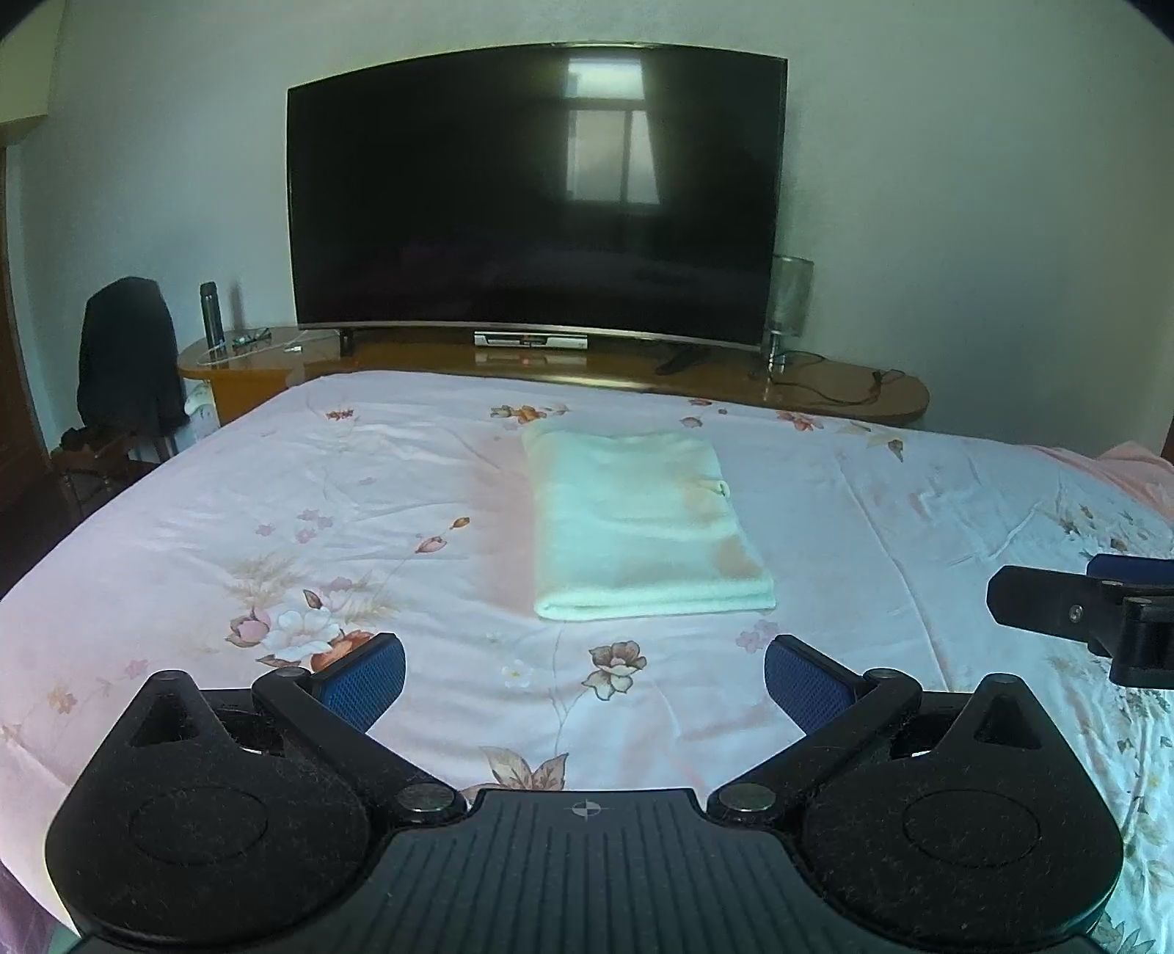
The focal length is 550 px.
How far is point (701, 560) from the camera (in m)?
0.436
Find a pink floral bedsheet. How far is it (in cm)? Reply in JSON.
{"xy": [294, 514], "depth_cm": 48.7}
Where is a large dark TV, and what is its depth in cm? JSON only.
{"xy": [536, 199], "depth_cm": 107.3}
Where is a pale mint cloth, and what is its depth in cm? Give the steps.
Position in the image: (639, 525)
Opposite edges: (534, 525), (735, 513)
Apparent span = √((735 - 534)² + (525 - 513)²) = 201 px
Actual span ≈ 17.7 cm
Distance = focal length × actual span / apparent span = 550 × 17.7 / 201 = 48.4 cm
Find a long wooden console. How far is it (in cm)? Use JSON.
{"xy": [866, 409], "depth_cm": 109.1}
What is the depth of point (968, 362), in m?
1.295
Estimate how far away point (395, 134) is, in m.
1.006
